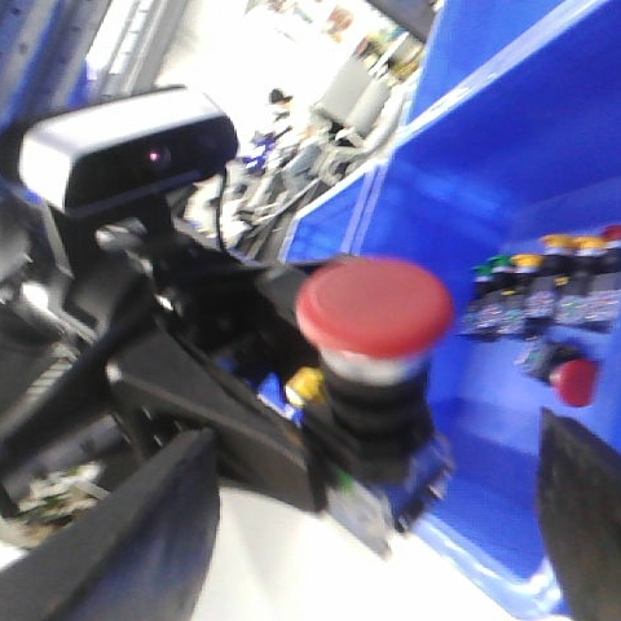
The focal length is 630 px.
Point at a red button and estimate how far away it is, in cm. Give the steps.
Position in the image: (371, 307)
Opposite edges: (296, 308), (452, 308)
Span in the image = 452 − 296 = 156 px
Real span ≈ 3.7 cm
Distance = focal length × real span / span in the image = 630 × 3.7 / 156 = 14.9 cm
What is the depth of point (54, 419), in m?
0.196
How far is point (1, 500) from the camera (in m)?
0.184
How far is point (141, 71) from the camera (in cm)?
100.0
